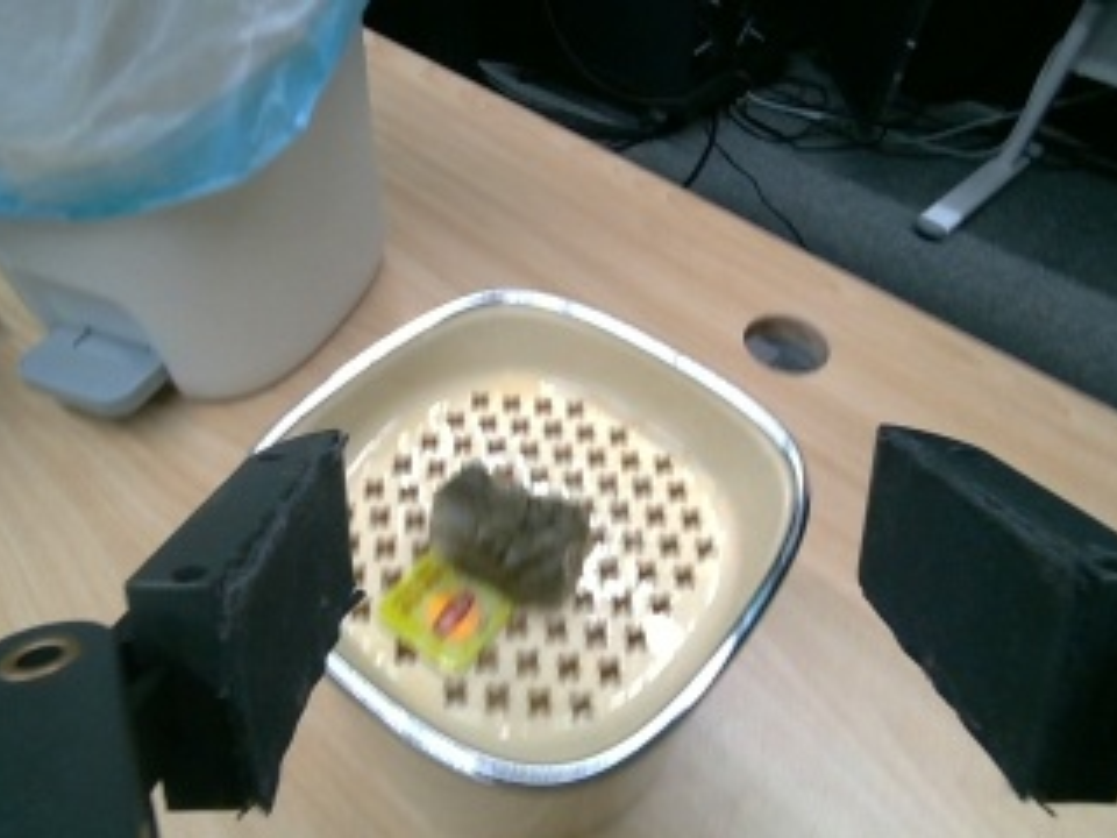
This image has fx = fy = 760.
Q: the small packet, width
Roughly is fine. Tell me briefly.
A: Roughly 1 inch.
Q: What's the depth of the small packet in this frame? Roughly is fine. Answer in a sentence.
A: It's roughly 8 inches from the lens.
